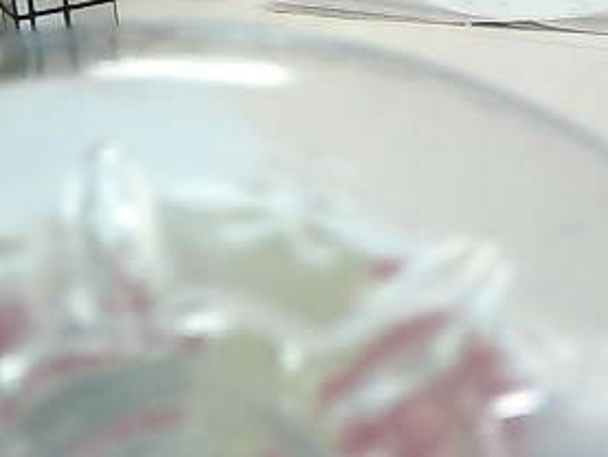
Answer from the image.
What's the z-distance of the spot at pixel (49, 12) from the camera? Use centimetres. 52.9 cm.
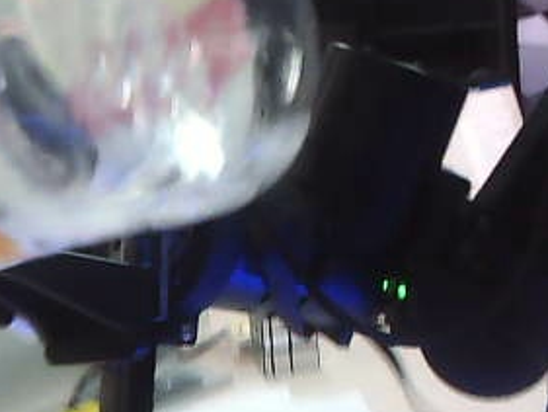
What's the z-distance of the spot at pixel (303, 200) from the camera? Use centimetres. 34.4 cm.
